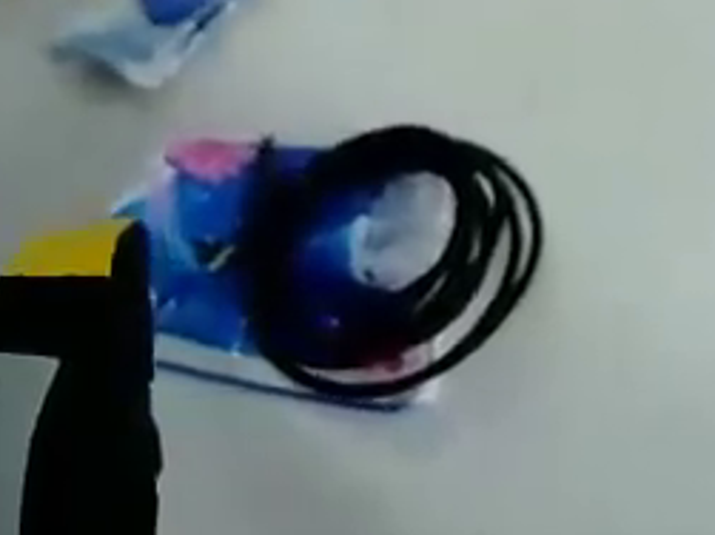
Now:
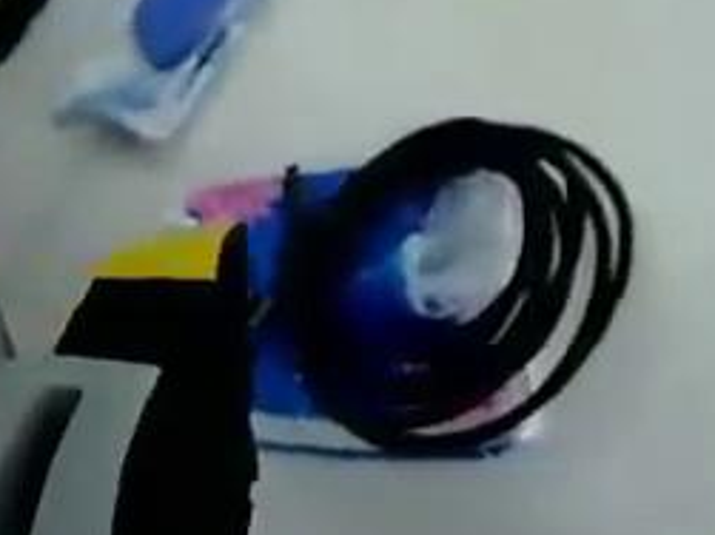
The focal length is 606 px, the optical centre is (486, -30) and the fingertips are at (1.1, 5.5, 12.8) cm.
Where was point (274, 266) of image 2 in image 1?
[240, 218]
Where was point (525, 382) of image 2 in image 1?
[431, 349]
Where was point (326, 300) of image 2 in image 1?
[279, 259]
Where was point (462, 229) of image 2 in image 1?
[404, 217]
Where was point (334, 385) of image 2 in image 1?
[273, 332]
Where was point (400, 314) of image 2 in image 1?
[341, 279]
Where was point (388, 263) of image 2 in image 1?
[338, 235]
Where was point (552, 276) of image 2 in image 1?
[470, 266]
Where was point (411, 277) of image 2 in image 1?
[355, 250]
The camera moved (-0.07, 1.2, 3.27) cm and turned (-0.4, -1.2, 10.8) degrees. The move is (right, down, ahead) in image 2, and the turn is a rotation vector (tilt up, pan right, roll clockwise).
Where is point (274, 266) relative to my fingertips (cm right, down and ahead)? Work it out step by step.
In image 1: (240, 218)
Lens distortion: large, but it mostly cancels out here
With the camera's turn undone = (240, 218) rotated by (0.4, 1.2, -10.8) degrees = (305, 251)
Shift in x = 305 - 274 = 31 px
Pixels from centre = 305 - 486 = -181 px
Depth = (focal length * move right - pixels from centre * move ahead) / shift = (606 * (-0.07) - (-181) * 3.27) / 31 = (-42.42 - (-591.87)) / 31 = 549.45 / 31 = 17.7 cm
Right of the camera ~ -7.1 cm
Down from the camera ~ 10.0 cm
Offset = (right, down, depth) - fingertips = (-7.1, 10.0, 17.7) - (1.1, 5.5, 12.8) = (-8.2, 4.5, 4.9) cm
Between the fingers? no
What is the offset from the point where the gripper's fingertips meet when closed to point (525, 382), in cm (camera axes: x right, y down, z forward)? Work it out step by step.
In image 1: (431, 349)
Lens distortion: too large to triangulate
Depth by eye ~ 13.6 cm
Right of the camera ~ 1.1 cm
Down from the camera ~ 11.2 cm
Offset = (right, down, depth) - fingertips = (1.1, 11.2, 13.6) - (1.1, 5.5, 12.8) = (0.0, 5.7, 0.8) cm
Between the fingers? no
